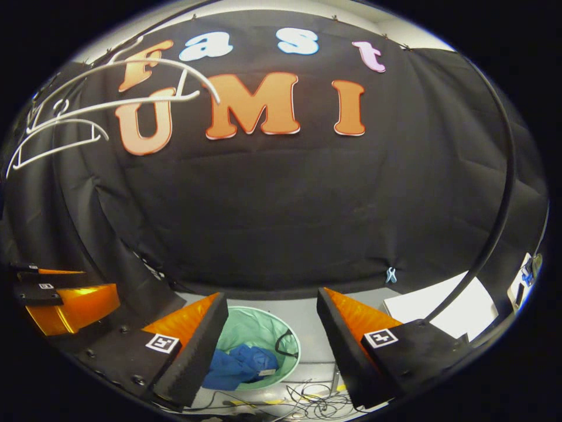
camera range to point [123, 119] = 487 millimeters
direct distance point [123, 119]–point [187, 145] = 361 millimeters
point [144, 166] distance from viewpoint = 620 millimeters
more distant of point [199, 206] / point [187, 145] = point [199, 206]
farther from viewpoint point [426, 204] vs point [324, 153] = point [426, 204]
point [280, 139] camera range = 685 millimeters
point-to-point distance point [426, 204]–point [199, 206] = 1285 millimeters
